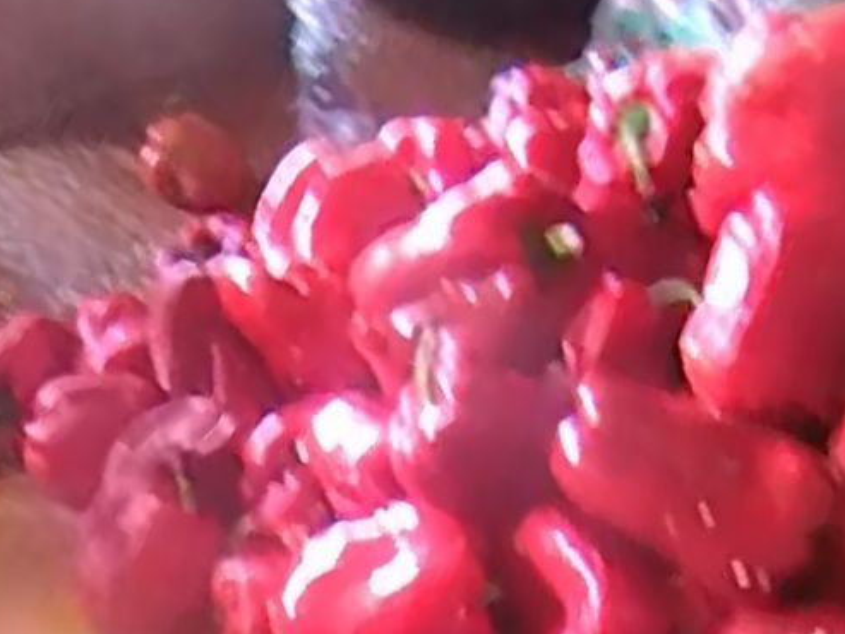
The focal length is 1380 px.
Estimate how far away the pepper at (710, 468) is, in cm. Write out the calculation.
Opposite edges: (558, 424), (811, 545)
Actual size ≈ 12.8 cm
Apparent size = √((811 - 558)² + (545 - 424)²) = 280 px
Distance = focal length × actual size / apparent size = 1380 × 12.8 / 280 = 63.1 cm
